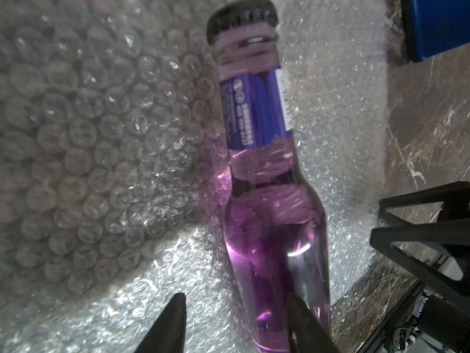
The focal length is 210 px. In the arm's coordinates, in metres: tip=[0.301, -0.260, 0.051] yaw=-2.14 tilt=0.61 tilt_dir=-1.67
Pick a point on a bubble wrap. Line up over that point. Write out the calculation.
Bubble wrap: at (85, 174)
Going straight down, the gripper lands at: (201, 263)
Offset right in the image ≈ -0.051 m
Offset up in the image ≈ 0.055 m
Image right, in the arm's axes = (cos(yaw), sin(yaw)) = (cos(-2.14), sin(-2.14)) = (-0.539, -0.842)
Image up, in the arm's axes = (-sin(yaw), cos(yaw)) = (0.842, -0.539)
Move = offset right × image right + offset up × image up = -0.051 × (-0.539, -0.842) + 0.055 × (0.842, -0.539) = (0.074, 0.013) m
Target = tip + move = (0.301, -0.260) + (0.074, 0.013) = (0.375, -0.247) m
Length of the move = √(0.074² + 0.013²) = 0.075 m
Lined up before moving (within 0.02 m)? 0.075 ≥ 0.02, so no
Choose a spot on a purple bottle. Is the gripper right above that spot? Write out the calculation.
Purple bottle: at (272, 275)
Going straight down, the gripper lands at: (201, 263)
Offset right in the image ≈ 0.012 m
Offset up in the image ≈ 0.016 m, ignoring height (the point only appears below the landing spot because of the viewpoint)
Image right, in the arm's axes = (cos(yaw), sin(yaw)) = (cos(-2.14), sin(-2.14)) = (-0.539, -0.842)
Image up, in the arm's axes = (-sin(yaw), cos(yaw)) = (0.842, -0.539)
Move = offset right × image right + offset up × image up = 0.012 × (-0.539, -0.842) + 0.016 × (0.842, -0.539) = (0.007, -0.019) m
Target = tip + move = (0.301, -0.260) + (0.007, -0.019) = (0.308, -0.279) m
Length of the move = √(0.007² + (-0.019)²) = 0.02025 m
Lined up (within 0.02 m)? 0.02025 ≥ 0.02, so no
